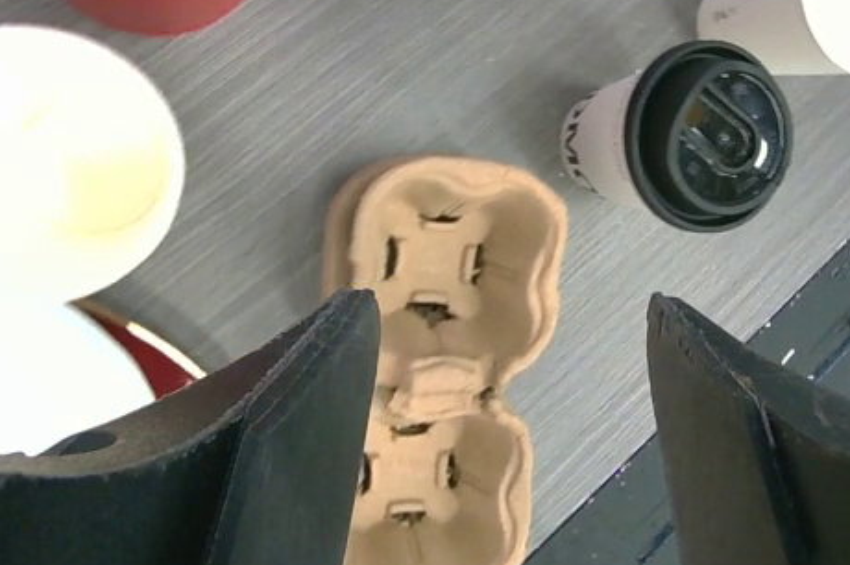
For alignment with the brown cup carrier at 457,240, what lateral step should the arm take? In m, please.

Left 0.031 meters.

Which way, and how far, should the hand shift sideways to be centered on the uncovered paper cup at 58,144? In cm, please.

Left 20.6 centimeters.

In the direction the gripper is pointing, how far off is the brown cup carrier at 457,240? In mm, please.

144 millimeters.

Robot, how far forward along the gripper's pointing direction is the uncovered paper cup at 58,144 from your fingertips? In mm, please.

150 millimeters.

